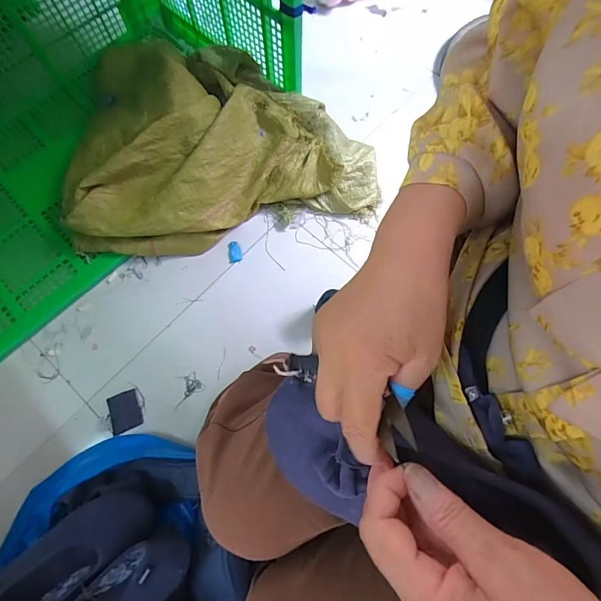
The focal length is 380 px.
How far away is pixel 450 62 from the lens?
0.972 feet

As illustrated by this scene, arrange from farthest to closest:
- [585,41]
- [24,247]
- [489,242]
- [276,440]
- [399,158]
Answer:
[399,158]
[24,247]
[489,242]
[276,440]
[585,41]

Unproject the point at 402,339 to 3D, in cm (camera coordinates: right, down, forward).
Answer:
(5.8, 2.2, 21.4)

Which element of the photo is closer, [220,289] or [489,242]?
[489,242]

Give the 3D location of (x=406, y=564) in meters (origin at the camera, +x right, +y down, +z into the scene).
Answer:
(0.050, 0.126, 0.179)

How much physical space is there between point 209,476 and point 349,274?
611 millimetres

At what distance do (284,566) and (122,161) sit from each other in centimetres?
77.5

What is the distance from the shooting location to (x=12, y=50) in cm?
89.7

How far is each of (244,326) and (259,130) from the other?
464 millimetres

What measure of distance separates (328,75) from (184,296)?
708 millimetres

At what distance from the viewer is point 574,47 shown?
0.185 metres

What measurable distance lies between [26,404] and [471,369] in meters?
0.881

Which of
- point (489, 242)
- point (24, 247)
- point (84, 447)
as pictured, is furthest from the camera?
point (24, 247)

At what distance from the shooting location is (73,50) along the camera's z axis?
38.89 inches

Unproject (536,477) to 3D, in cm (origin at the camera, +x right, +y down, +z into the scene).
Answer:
(16.3, 12.2, 25.9)

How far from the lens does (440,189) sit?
0.812ft

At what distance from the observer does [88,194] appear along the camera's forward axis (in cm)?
78.9

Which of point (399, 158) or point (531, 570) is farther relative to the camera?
point (399, 158)

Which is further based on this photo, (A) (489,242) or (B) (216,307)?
(B) (216,307)

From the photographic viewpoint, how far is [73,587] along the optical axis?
0.560m

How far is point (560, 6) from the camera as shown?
7.76 inches

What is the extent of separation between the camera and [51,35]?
936 millimetres
